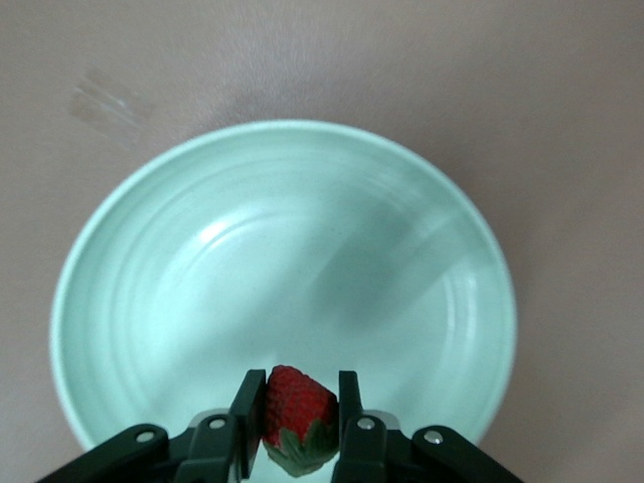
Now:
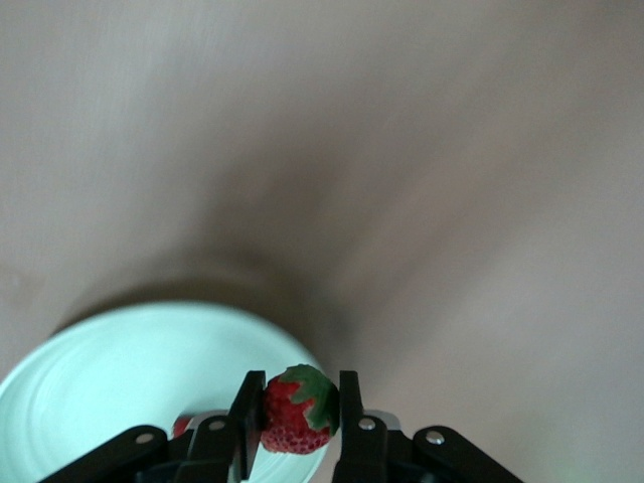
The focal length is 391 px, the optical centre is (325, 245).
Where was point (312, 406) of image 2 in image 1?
moved
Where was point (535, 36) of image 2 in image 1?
out of view
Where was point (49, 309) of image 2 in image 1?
[153, 145]
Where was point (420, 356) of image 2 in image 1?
[627, 275]
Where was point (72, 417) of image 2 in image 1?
[165, 307]
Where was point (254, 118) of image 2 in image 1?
out of view
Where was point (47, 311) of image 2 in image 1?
[150, 147]
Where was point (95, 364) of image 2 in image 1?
[200, 228]
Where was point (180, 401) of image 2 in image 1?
[303, 302]
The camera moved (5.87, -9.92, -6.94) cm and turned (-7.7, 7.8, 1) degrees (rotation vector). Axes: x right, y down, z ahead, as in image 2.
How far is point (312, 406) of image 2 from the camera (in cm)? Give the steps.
Same point in image 1: it moved, so can't triangulate
Depth by eye ≈ 13.8 cm
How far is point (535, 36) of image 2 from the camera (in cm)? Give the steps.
Same point in image 1: out of view, so can't triangulate
Depth by eye ≈ 22.8 cm
